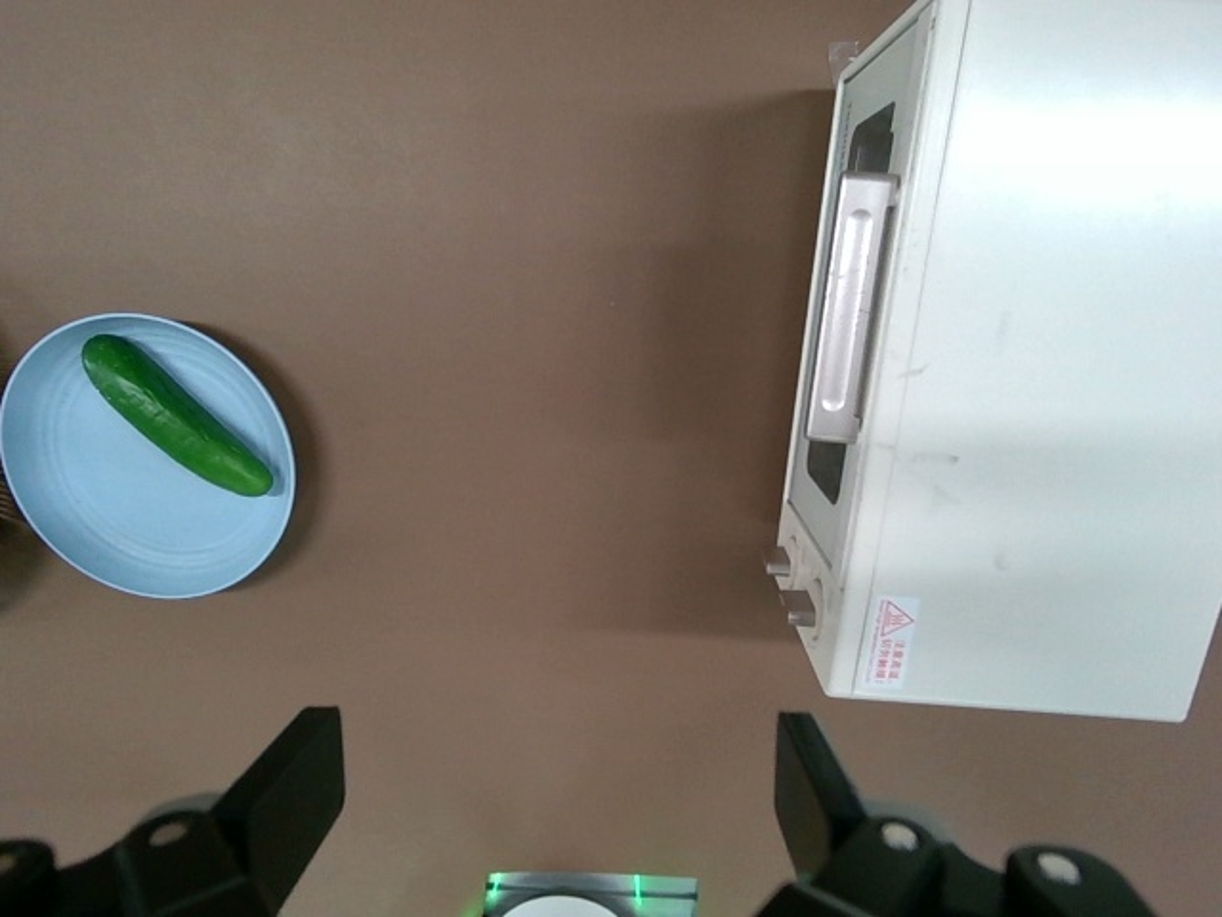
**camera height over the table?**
56.2 centimeters

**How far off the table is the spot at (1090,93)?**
20.7 centimeters

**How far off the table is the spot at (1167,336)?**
20.8 centimeters

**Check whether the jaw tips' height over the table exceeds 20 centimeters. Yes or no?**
Yes

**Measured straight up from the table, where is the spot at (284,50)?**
0.0 centimeters

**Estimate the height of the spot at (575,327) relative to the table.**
0.0 centimeters

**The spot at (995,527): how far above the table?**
20.6 centimeters

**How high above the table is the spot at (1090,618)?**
20.6 centimeters

